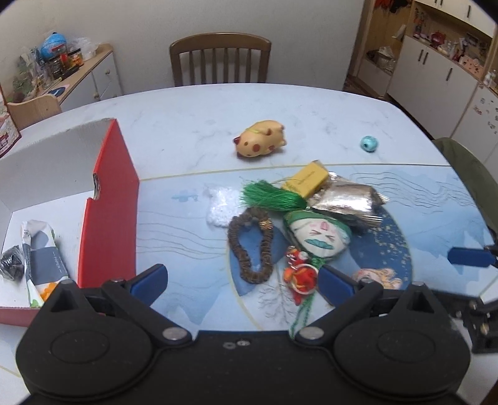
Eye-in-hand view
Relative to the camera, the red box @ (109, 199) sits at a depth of 188 mm.
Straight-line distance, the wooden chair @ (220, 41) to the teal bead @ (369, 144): 823 mm.
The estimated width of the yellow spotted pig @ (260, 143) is 49 mm.
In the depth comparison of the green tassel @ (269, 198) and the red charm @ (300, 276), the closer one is the red charm.
